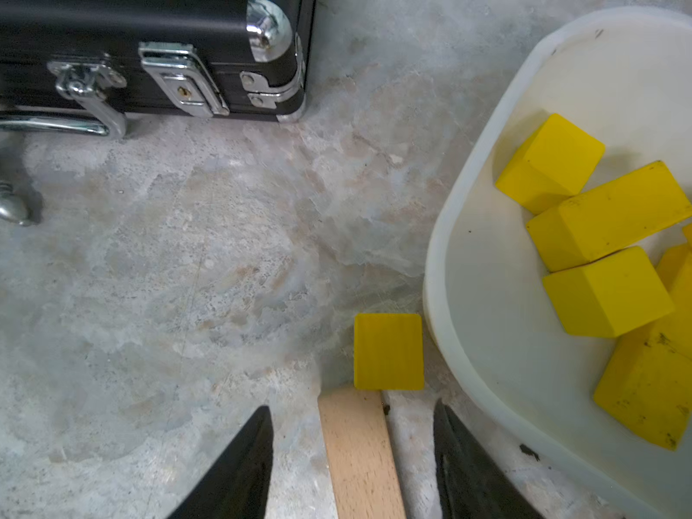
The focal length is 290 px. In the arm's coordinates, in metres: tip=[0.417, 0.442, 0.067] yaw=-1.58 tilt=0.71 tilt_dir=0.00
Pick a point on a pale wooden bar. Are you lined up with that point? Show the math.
Pale wooden bar: at (362, 458)
Spot straight below the gripper: (348, 396)
Gap right in the image ≈ 0.006 m
Gap up in the image ≈ -0.024 m
Image right, in the arm's axes = (cos(yaw), sin(yaw)) = (cos(-1.58), sin(-1.58)) = (-0.009, -1.000)
Image up, in the arm's axes = (-sin(yaw), cos(yaw)) = (1.000, -0.009)
Move = gap right × image right + gap up × image up = 0.006 × (-0.009, -1.000) + (-0.024) × (1.000, -0.009) = (-0.024, -0.006) m
New position = tip + move = (0.417, 0.442) + (-0.024, -0.006) = (0.393, 0.436) m
Length of the move = √((-0.024)² + (-0.006)²) = 0.025 m
Lined up (within 0.02 m)? 0.025 ≥ 0.02, so no
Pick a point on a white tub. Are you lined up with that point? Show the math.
White tub: at (440, 270)
Spot straight below the gripper: (348, 396)
Gap right in the image ≈ 0.030 m
Gap up in the image ≈ 0.045 m
Image right, in the arm's axes = (cos(yaw), sin(yaw)) = (cos(-1.58), sin(-1.58)) = (-0.009, -1.000)
Image up, in the arm's axes = (-sin(yaw), cos(yaw)) = (1.000, -0.009)
Move = gap right × image right + gap up × image up = 0.030 × (-0.009, -1.000) + 0.045 × (1.000, -0.009) = (0.045, -0.030) m
New position = tip + move = (0.417, 0.442) + (0.045, -0.030) = (0.462, 0.412) m
Length of the move = √(0.045² + (-0.030)²) = 0.054 m
Lined up (within 0.02 m)? 0.054 ≥ 0.02, so no
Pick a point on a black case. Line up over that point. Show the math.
Black case: at (103, 27)
Spot straight below the gripper: (348, 396)
Gap right in the image ≈ -0.106 m
Gap up in the image ≈ 0.143 m
Image right, in the arm's axes = (cos(yaw), sin(yaw)) = (cos(-1.58), sin(-1.58)) = (-0.009, -1.000)
Image up, in the arm's axes = (-sin(yaw), cos(yaw)) = (1.000, -0.009)
Move = gap right × image right + gap up × image up = -0.106 × (-0.009, -1.000) + 0.143 × (1.000, -0.009) = (0.144, 0.105) m
New position = tip + move = (0.417, 0.442) + (0.144, 0.105) = (0.561, 0.547) m
Length of the move = √(0.144² + 0.105²) = 0.178 m
Lined up to begin with (within 0.02 m)? 0.178 ≥ 0.02, so no
